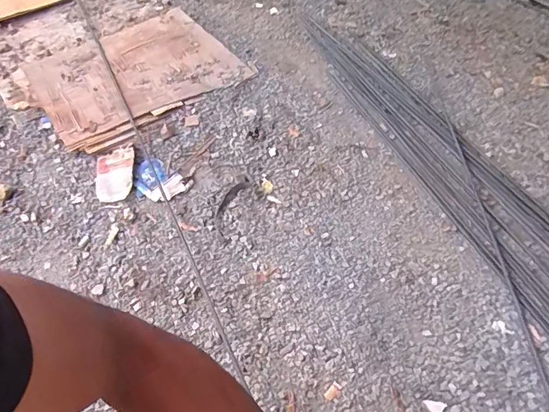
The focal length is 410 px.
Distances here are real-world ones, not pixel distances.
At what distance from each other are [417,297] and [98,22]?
3.683ft

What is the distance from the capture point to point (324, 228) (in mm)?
749

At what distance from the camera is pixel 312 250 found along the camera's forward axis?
0.721m

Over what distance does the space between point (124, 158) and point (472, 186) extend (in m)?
0.673

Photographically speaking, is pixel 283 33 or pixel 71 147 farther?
pixel 283 33

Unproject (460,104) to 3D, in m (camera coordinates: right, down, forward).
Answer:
(0.411, -0.228, 0.972)

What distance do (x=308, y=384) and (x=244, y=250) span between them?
0.779 ft

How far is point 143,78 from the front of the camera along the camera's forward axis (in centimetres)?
97.1

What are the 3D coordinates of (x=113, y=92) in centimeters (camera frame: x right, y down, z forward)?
(-38.5, -27.2, 95.3)

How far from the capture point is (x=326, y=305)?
65.6cm

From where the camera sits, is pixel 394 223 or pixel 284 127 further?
pixel 284 127

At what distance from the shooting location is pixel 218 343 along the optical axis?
2.003ft

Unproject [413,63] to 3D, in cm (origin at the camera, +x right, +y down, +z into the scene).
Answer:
(34.2, -35.3, 106.7)

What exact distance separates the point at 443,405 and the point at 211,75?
80.9 cm

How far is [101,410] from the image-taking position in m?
0.547

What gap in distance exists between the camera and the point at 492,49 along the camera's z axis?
1117 millimetres

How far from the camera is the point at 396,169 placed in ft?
2.745

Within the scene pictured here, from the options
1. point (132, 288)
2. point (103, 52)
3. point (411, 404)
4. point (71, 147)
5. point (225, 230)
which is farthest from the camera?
point (103, 52)

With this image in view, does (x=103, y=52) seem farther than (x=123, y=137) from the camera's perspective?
Yes

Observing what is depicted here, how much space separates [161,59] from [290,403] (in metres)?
0.845

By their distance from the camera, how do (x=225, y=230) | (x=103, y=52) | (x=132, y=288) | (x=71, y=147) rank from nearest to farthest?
(x=132, y=288) → (x=225, y=230) → (x=71, y=147) → (x=103, y=52)

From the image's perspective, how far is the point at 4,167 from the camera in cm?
82.6

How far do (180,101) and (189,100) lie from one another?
0.071ft
